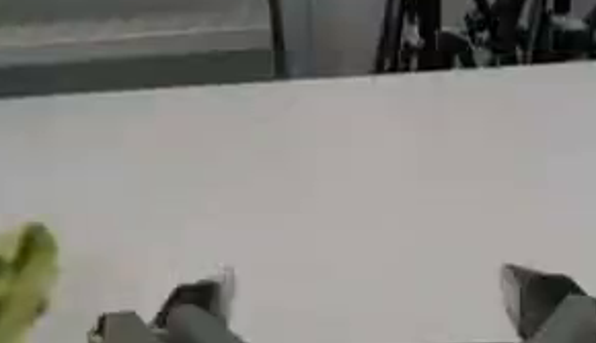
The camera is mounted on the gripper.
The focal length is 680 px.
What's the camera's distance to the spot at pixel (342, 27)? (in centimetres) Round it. 163 centimetres
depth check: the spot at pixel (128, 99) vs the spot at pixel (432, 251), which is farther the spot at pixel (128, 99)
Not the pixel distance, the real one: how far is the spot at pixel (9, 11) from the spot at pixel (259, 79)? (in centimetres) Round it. 52 centimetres
